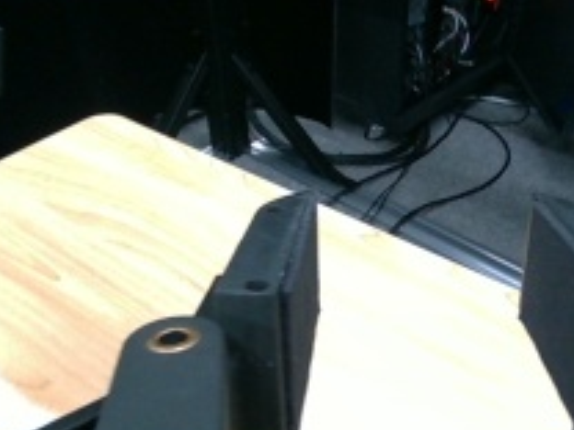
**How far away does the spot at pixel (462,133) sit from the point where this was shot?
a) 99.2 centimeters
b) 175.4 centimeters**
b

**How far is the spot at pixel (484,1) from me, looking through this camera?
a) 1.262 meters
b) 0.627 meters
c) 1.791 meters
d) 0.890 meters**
c

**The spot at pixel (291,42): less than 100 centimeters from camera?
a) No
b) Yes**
a

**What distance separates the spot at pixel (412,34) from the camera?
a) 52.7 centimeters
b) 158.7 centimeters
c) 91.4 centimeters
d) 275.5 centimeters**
b

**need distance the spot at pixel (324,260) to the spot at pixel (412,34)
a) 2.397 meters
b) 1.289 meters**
b

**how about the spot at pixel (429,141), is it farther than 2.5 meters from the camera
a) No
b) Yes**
a

